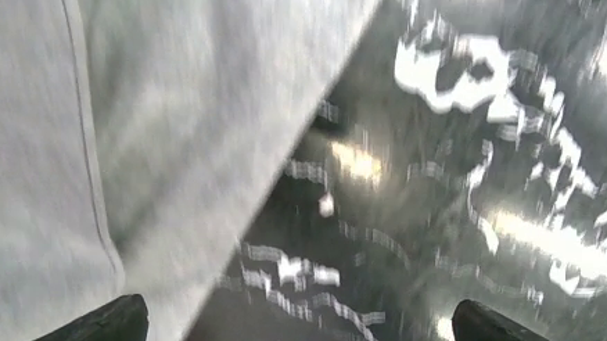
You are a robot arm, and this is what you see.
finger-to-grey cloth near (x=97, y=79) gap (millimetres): 91
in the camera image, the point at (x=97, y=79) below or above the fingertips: above
